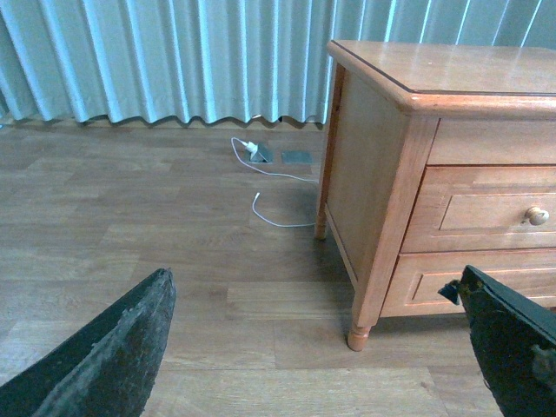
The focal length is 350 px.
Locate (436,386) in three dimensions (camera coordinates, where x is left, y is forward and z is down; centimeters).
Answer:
(-29.2, 63.3, 31.8)

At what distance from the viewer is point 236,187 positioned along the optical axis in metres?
1.226

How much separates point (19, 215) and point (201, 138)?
30.70 inches

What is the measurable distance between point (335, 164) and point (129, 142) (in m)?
1.095

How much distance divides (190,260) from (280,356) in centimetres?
36.2

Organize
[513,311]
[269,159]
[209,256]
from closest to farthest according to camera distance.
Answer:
[513,311], [209,256], [269,159]

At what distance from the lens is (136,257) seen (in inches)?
35.60

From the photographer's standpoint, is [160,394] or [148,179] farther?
[148,179]

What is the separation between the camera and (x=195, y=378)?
63.4 cm

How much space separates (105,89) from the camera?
153.7 cm

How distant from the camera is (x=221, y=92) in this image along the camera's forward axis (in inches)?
63.74

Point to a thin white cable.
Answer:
(270, 174)

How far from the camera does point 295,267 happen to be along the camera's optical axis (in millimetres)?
895

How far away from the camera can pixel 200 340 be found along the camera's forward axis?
2.308 feet

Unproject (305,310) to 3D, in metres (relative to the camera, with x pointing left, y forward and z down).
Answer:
(-0.061, 0.776, 0.217)

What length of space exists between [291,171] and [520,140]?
0.946 meters

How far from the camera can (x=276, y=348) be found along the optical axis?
0.691 meters

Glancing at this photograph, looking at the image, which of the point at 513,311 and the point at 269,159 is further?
the point at 269,159
